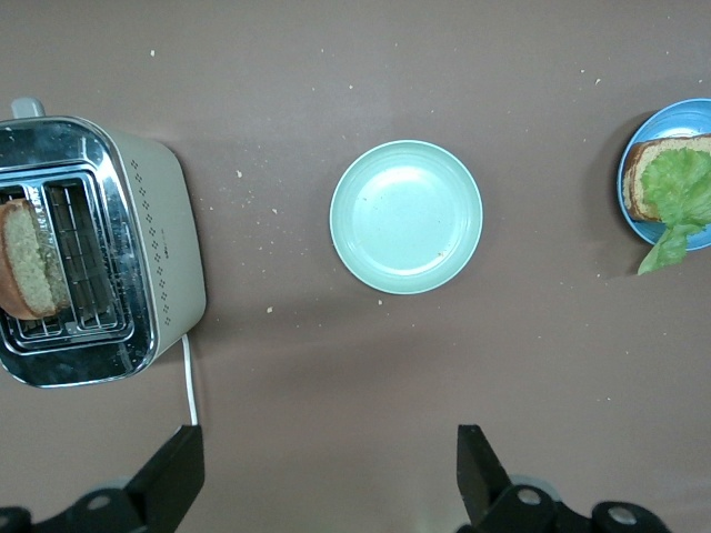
* **wrist-cam vertical offset from the gripper axis to the slice at column 33, row 285:** up 3.2 centimetres
* **the toaster at column 104, row 189 forward distance from tips along the gripper's axis:** 22.5 centimetres
* **finger alignment to the toaster at column 104, row 189:** left 21.6 centimetres / up 11.6 centimetres
